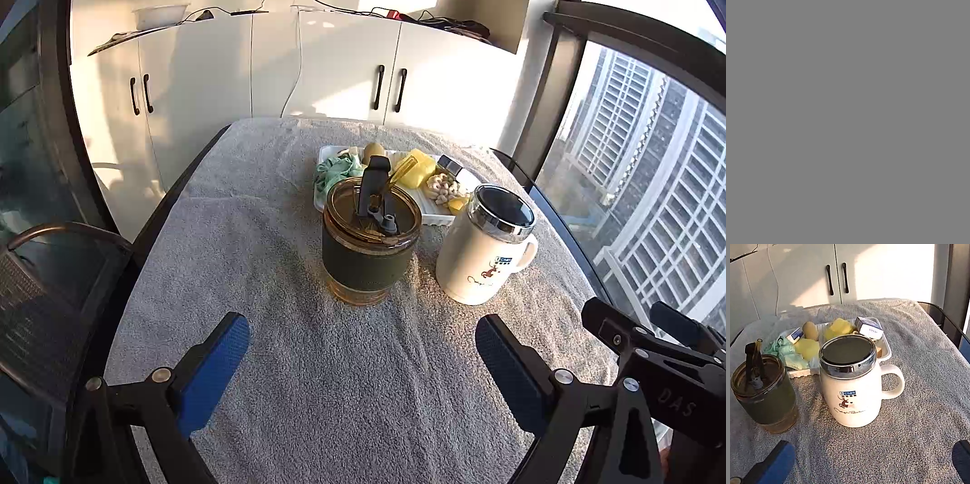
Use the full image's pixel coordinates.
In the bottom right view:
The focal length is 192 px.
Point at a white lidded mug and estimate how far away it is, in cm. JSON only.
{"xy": [852, 386], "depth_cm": 23.5}
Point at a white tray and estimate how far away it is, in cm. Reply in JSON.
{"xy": [886, 354], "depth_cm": 37.0}
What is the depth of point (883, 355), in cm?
39.0
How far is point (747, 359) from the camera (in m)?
0.230
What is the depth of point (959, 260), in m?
0.579
